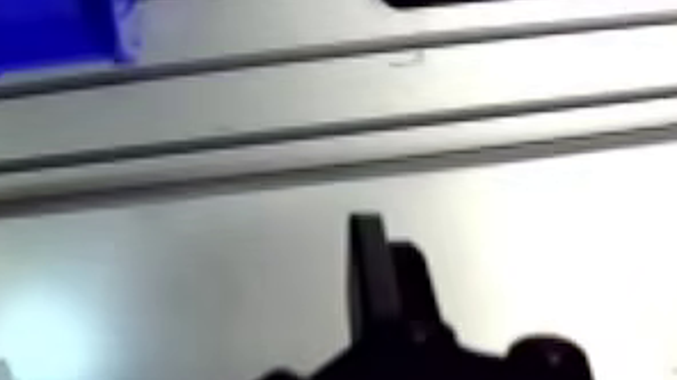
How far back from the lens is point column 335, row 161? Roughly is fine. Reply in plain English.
About 55 cm.

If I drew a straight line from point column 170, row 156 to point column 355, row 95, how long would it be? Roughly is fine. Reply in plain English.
The distance is about 12 cm.

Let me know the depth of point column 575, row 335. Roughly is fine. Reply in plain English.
I'd say 61 cm.

